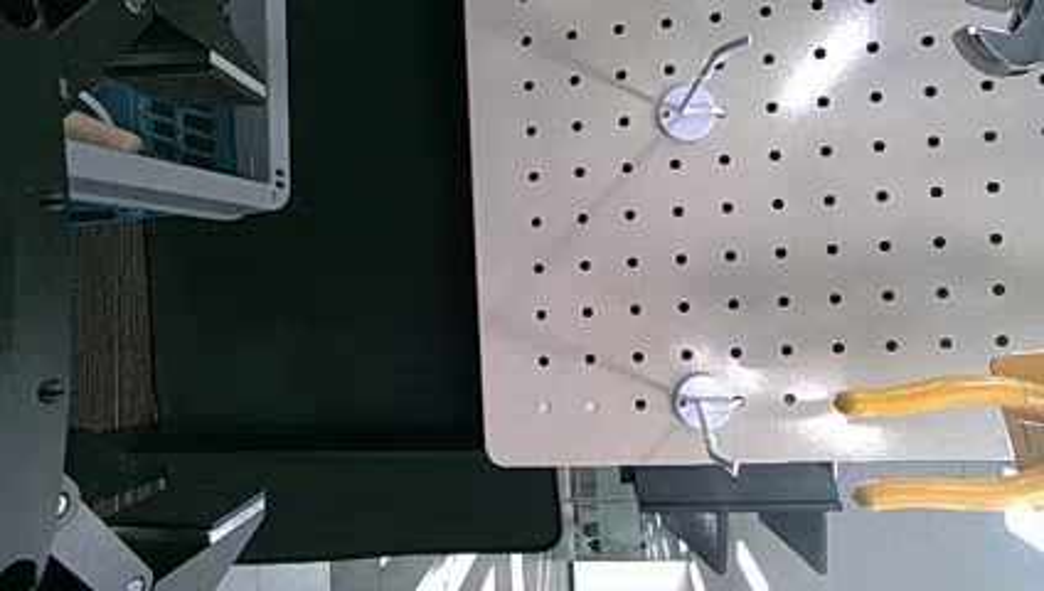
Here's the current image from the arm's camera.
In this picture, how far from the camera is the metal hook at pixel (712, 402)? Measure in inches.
12.4
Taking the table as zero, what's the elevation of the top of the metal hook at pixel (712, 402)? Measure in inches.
4.4
